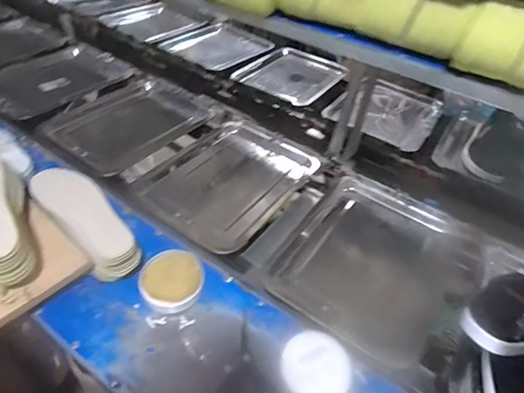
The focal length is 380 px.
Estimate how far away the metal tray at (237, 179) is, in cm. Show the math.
Opposite edges: (268, 130), (175, 227)
Actual size ≈ 29.1 cm
Size in pixels = sqrt((268 - 175)^2 + (227 - 130)^2) = 134 px
Depth = focal length * actual size / size in pixels = 380 * 29.1 / 134 = 82.5 cm
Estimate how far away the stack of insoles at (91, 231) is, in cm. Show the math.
Opposite edges: (46, 169), (130, 272)
Actual size ≈ 24.0 cm
Size in pixels = sqrt((130 - 46)^2 + (272 - 169)^2) = 133 px
Depth = focal length * actual size / size in pixels = 380 * 24.0 / 133 = 68.6 cm
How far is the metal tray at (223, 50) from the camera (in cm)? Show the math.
Opposite edges: (158, 47), (274, 45)
Actual size ≈ 40.5 cm
Size in pixels = sqrt((274 - 158)^2 + (47 - 45)^2) = 116 px
Depth = focal length * actual size / size in pixels = 380 * 40.5 / 116 = 132.7 cm
